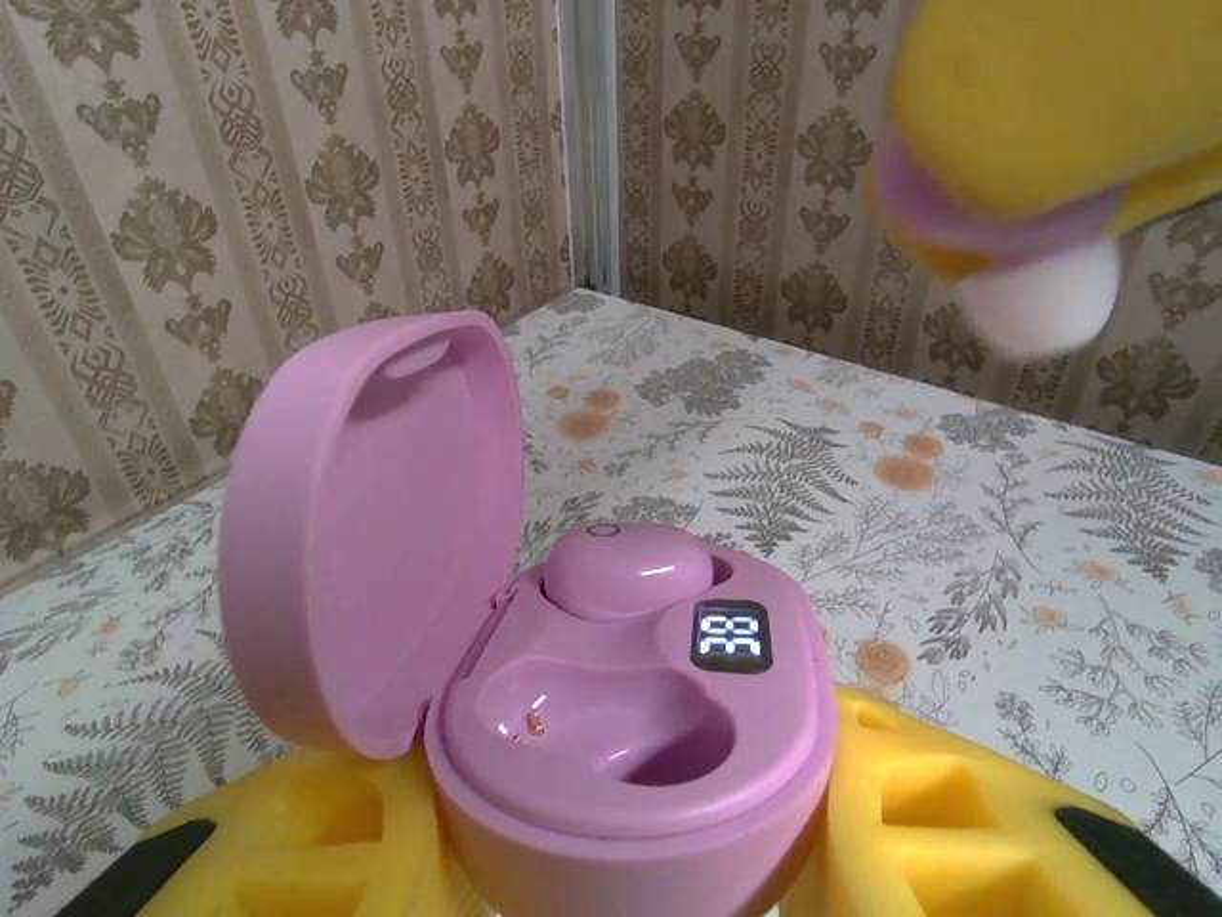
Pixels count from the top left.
If you measured straight from the seated earbud at pixel column 608, row 572 to the lid at pixel column 371, row 514 with a ruler, what would you get? Report lengths in inches. Roughly is fine.

1 in

How much distance separates the camera from the small display at pixel column 732, row 640? Report lengths in inches. Roughly is fine.

3 in

What's the range from the camera to the pink charging case at pixel column 621, row 711? Report lengths in inches. Roughly is fine.

3 in

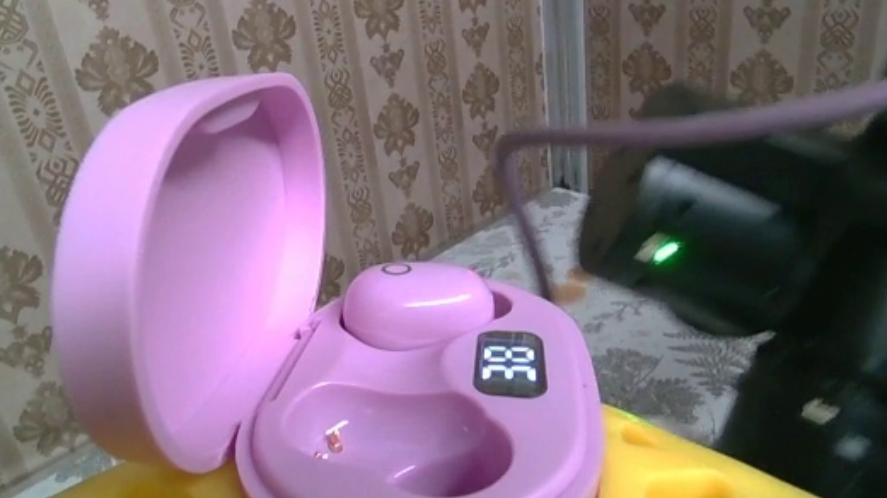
How much distance separates the camera from the display at pixel column 510, row 369? Report lengths in inches. Roughly is fine.

3 in

What's the range from the camera to the pink earbud at pixel column 400, row 306? Report lengths in inches. Roughly is fine.

3 in

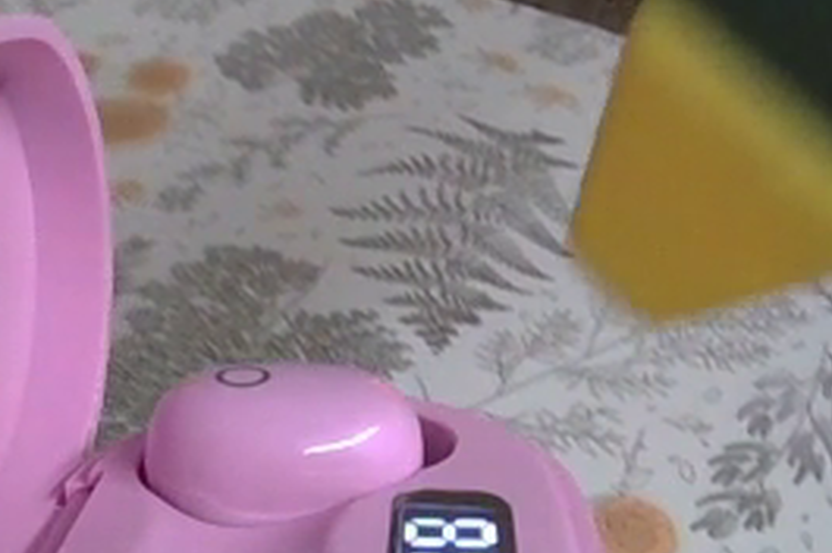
How much distance separates the camera from the seated earbud at pixel column 287, row 438? Report lengths in inches. Roughly is fine.

3 in

